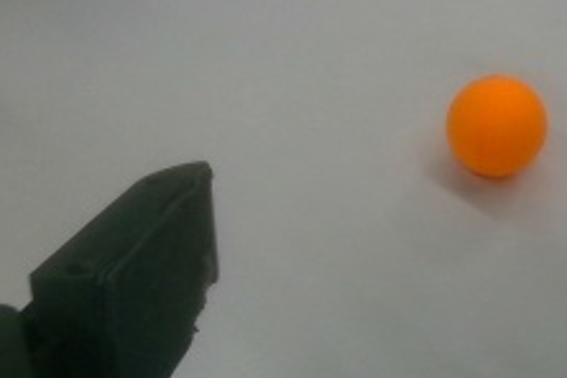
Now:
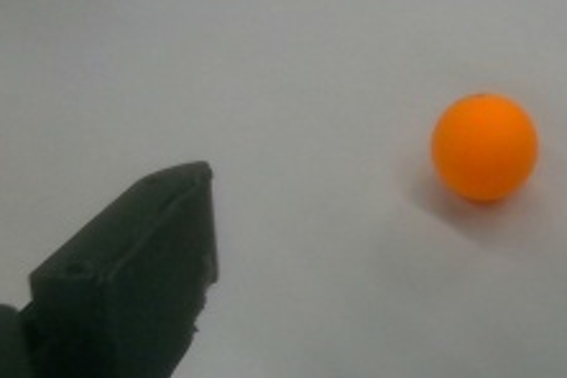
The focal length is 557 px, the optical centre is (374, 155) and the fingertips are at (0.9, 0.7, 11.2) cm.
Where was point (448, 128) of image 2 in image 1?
[462, 109]
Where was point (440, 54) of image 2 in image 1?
[453, 45]
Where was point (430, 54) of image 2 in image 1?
[443, 45]
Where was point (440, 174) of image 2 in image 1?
[454, 154]
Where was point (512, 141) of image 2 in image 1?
[522, 121]
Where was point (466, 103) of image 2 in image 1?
[479, 84]
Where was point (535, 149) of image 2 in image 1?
[544, 129]
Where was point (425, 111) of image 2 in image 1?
[438, 95]
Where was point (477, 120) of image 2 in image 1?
[489, 100]
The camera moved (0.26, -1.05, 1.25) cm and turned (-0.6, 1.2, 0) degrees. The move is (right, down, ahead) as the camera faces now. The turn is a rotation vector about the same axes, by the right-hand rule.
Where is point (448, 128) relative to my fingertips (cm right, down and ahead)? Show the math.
In image 1: (462, 109)
Lens distortion: small
Corrected for the turn = (462, 109) rotated by (0.6, -1.2, 0) degrees = (450, 103)
Parallax in y = 103 − 128 = -25 px
Pixels from centre = 103 − 155 = -52 px
Depth = (focal length × move down − pixels from centre × move ahead) ÷ parallax = (557 × (-1.05) − (-52) × 1.25) ÷ (-25) = (-584.85 − (-65)) ÷ (-25) = -519.85 ÷ (-25) = 20.8 cm
Right of the camera = (x − centre x) × depth ÷ focal length = (448 − 374) × 20.8 ÷ 557 = 2.8 cm
Down from the camera = (y − centre y) × depth ÷ focal length = (128 − 155) × 20.8 ÷ 557 = -1.0 cm
Offset = (right, down, depth) − fingertips = (2.8, -1.0, 20.8) − (0.9, 0.7, 11.2) = (1.9, -1.7, 9.6) cm
Is that point where the fingertips would close? no
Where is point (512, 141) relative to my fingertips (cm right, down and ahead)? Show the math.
In image 1: (522, 121)
Lens distortion: small
Corrected for the turn = (522, 121) rotated by (0.6, -1.2, 0) degrees = (510, 115)
Parallax in y = 115 − 141 = -26 px
Pixels from centre = 115 − 155 = -40 px
Depth = (focal length × move down − pixels from centre × move ahead) ÷ parallax = (557 × (-1.05) − (-40) × 1.25) ÷ (-26) = (-584.85 − (-50)) ÷ (-26) = -534.85 ÷ (-26) = 20.6 cm
Right of the camera = (x − centre x) × depth ÷ focal length = (512 − 374) × 20.6 ÷ 557 = 5.1 cm
Down from the camera = (y − centre y) × depth ÷ focal length = (141 − 155) × 20.6 ÷ 557 = -0.5 cm
Offset = (right, down, depth) − fingertips = (5.1, -0.5, 20.6) − (0.9, 0.7, 11.2) = (4.2, -1.2, 9.4) cm
Is that point where the fingertips would close? no
